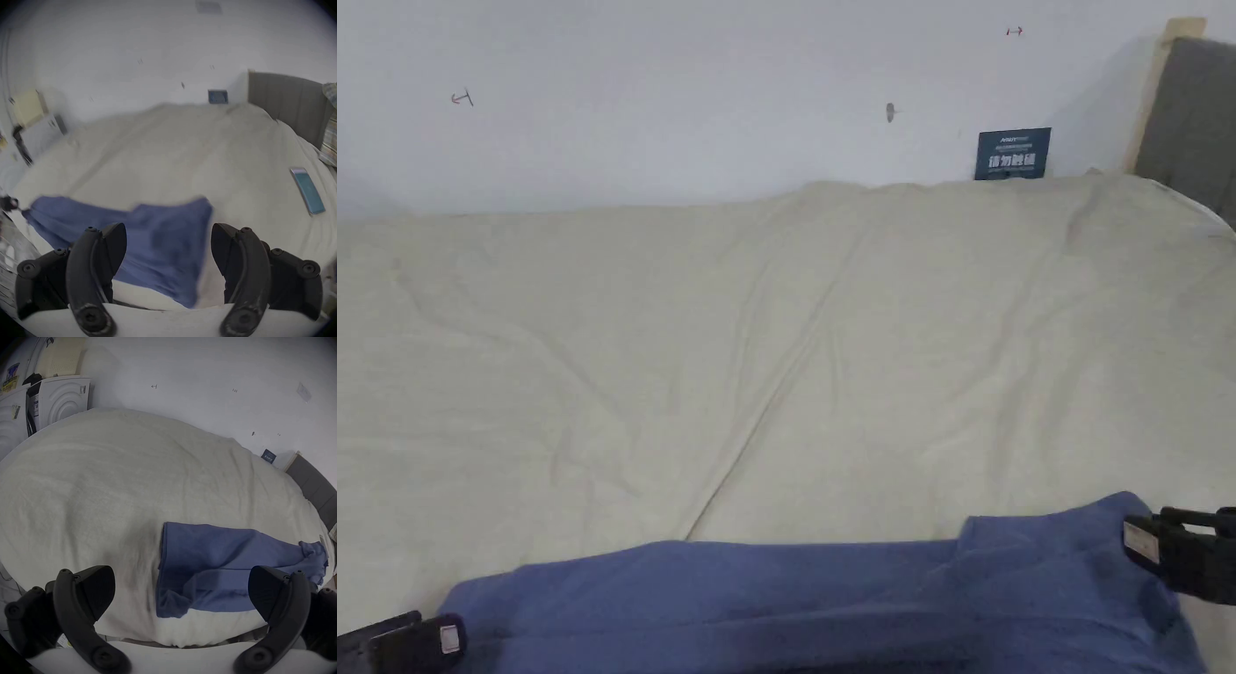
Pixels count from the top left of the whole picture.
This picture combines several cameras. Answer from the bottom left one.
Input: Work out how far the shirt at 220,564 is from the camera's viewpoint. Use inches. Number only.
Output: 7.0
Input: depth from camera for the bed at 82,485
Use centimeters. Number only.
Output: 21.6
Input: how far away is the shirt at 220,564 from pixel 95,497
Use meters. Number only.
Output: 0.248
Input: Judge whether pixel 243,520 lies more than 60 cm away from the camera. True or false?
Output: false
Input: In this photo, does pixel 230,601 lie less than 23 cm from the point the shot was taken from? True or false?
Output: true
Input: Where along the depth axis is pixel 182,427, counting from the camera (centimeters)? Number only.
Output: 68.9
